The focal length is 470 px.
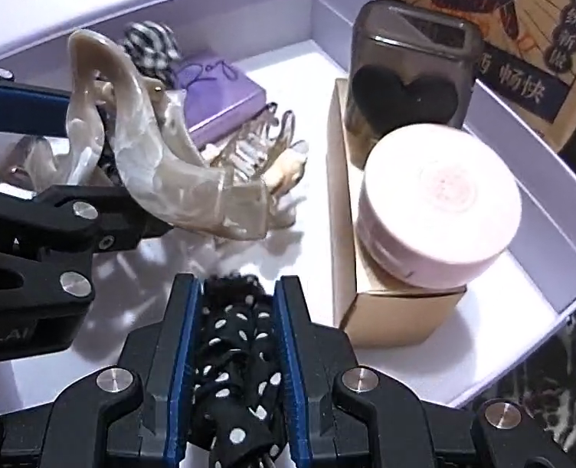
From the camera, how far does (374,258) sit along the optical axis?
138mm

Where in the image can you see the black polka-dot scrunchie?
[240,400]

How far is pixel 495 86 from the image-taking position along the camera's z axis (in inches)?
8.62

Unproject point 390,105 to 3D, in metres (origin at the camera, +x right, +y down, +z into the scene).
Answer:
(0.034, -0.041, 0.147)

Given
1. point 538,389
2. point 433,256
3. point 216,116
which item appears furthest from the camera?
point 216,116

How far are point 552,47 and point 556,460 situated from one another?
0.189 metres

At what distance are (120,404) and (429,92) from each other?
12.3 centimetres

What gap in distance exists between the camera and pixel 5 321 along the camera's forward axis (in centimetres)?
7.7

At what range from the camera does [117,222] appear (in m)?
0.123

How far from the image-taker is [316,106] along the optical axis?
24.4 cm

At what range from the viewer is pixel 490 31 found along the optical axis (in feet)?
0.657

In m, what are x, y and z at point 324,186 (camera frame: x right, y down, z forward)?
(0.017, -0.022, 0.216)

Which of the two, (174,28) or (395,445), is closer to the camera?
(395,445)

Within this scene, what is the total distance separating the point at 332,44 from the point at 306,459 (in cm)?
24.2

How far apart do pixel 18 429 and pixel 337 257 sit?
133 mm

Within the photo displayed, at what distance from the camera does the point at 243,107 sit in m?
0.226

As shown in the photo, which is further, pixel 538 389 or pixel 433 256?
pixel 538 389

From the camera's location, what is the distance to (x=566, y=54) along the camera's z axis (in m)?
0.181
